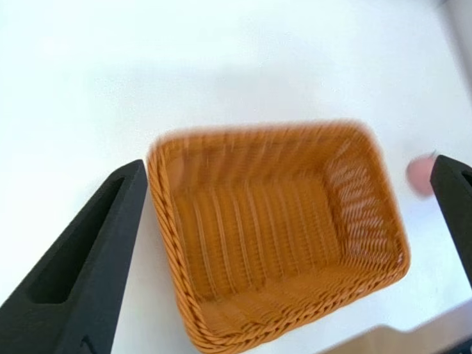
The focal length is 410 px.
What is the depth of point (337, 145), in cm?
52.3
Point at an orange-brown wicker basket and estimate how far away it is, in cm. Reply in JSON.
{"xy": [271, 226], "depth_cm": 50.6}
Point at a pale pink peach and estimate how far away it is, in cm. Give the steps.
Pixel: (420, 174)
Edges: (418, 196), (422, 155)
Span in the image = √((422 - 418)² + (196 - 155)²) = 41 px
Actual span ≈ 7.0 cm
Distance from the camera = focal length · actual span / span in the image = 410 · 7.0 / 41 = 70.0 cm
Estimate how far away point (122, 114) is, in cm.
45.6
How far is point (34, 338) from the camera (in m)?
0.07
